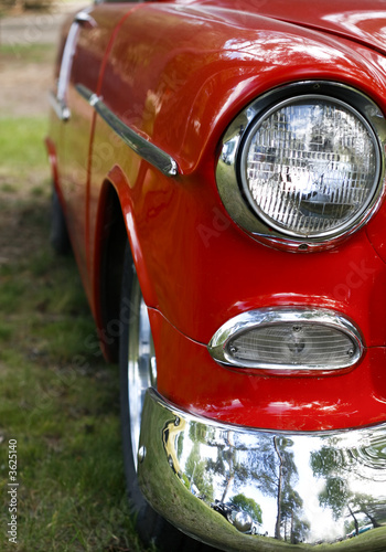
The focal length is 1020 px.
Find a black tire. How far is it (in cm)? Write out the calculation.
Location: (59, 226)
Endpoints: (53, 187), (62, 254)
Span in the image = sqrt((62 - 53)^2 + (254 - 187)^2) = 68 px
True span: about 28.5 cm
Depth = focal length * true span / span in the image = 1020 * 28.5 / 68 = 427.5 cm
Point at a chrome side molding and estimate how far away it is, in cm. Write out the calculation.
Location: (130, 135)
Endpoints: (75, 86), (175, 174)
Span in the image = sqrt((175 - 75)^2 + (174 - 86)^2) = 133 px
True span: about 28.1 cm
Depth = focal length * true span / span in the image = 1020 * 28.1 / 133 = 215.5 cm
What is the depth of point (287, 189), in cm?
186.4
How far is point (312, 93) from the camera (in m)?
1.84
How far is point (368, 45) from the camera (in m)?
1.98
